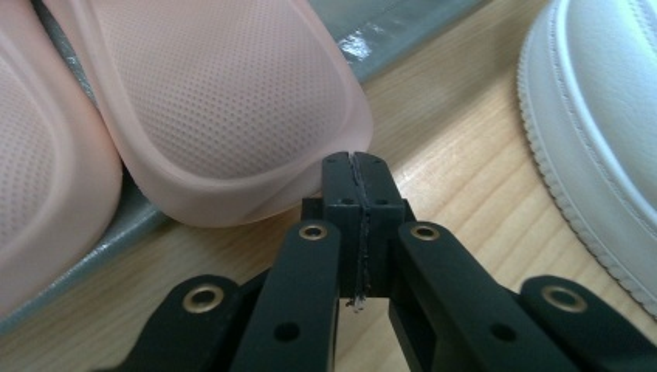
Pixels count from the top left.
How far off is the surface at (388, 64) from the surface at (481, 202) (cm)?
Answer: 8.1 cm.
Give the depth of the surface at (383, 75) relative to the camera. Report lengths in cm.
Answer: 16.8 cm.
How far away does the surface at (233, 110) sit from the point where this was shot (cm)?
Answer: 10.9 cm.
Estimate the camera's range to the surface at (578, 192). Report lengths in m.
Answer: 0.133 m.
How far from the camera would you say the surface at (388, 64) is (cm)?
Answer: 16.9 cm.
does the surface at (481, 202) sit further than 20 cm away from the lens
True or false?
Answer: False.
